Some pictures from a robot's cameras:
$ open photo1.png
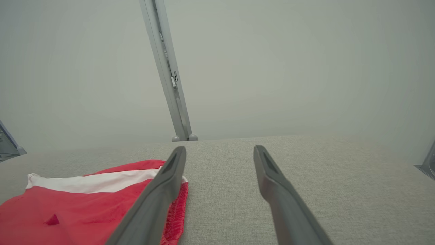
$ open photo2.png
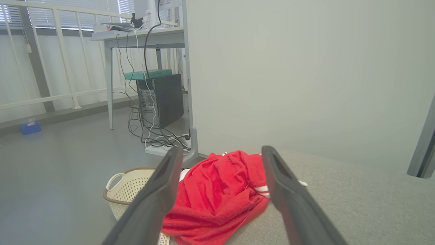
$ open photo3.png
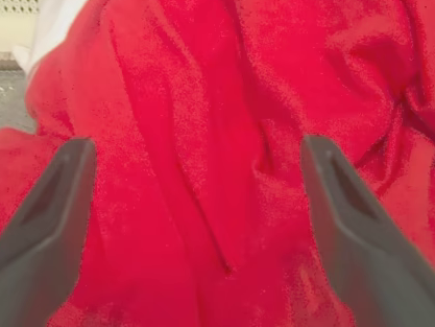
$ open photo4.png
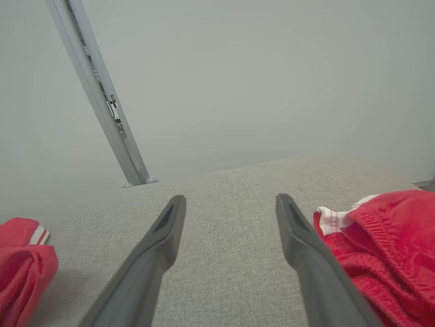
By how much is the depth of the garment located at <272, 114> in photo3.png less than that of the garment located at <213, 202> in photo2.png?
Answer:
14.7 cm
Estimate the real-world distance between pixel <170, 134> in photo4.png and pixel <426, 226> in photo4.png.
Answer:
60.7 cm
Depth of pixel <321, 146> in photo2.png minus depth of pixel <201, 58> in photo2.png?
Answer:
-21.5 cm
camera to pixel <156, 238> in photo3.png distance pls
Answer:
15.2 cm
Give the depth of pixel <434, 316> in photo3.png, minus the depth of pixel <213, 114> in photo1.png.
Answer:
-60.4 cm
